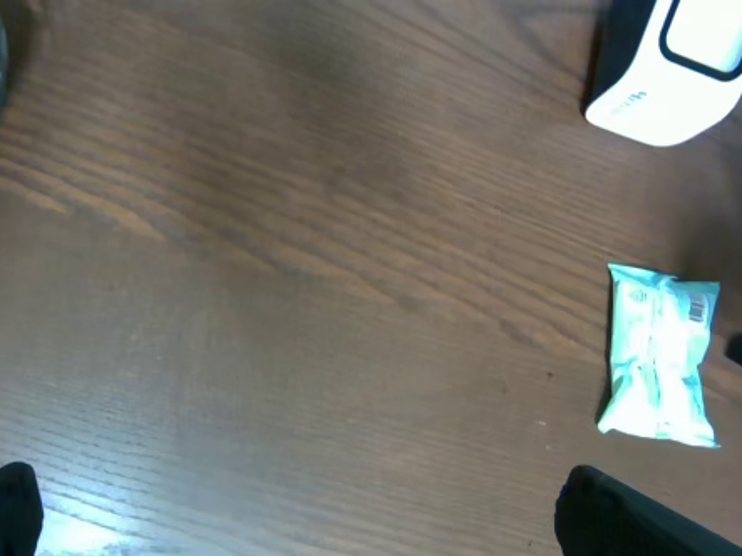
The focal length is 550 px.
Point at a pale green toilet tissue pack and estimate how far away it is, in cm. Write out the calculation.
Location: (662, 307)
Edges: (657, 438), (669, 277)
Size in the image = √((669 - 657)² + (438 - 277)²) = 161 px
True size ≈ 12.8 cm
Depth = focal length · true size / size in the image = 550 · 12.8 / 161 = 43.7 cm
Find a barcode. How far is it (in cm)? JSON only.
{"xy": [699, 303], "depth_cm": 43.3}
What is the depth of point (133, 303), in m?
0.343
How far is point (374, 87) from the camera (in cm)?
39.1
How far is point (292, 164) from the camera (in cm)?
37.3
